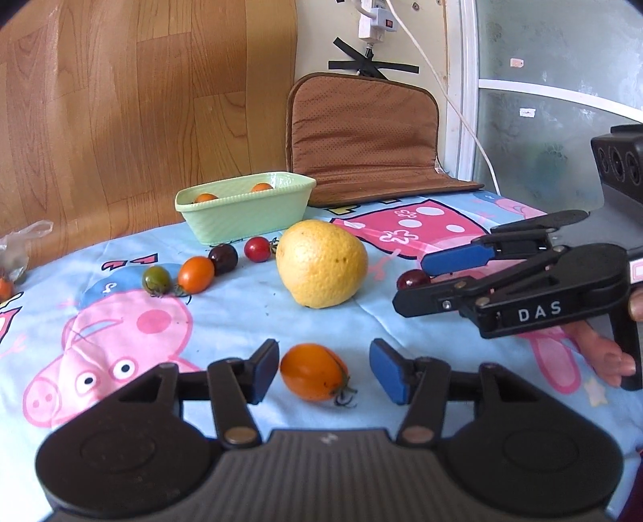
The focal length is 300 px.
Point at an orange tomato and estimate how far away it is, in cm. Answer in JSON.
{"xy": [314, 378], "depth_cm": 13.5}
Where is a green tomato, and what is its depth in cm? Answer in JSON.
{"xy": [157, 280], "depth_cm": 22.9}
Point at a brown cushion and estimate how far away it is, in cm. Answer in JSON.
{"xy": [362, 137], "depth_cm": 54.8}
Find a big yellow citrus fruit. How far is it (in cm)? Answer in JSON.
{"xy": [322, 268], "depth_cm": 18.9}
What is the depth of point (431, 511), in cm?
3.7
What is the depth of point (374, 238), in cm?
32.6
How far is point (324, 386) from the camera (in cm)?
13.6
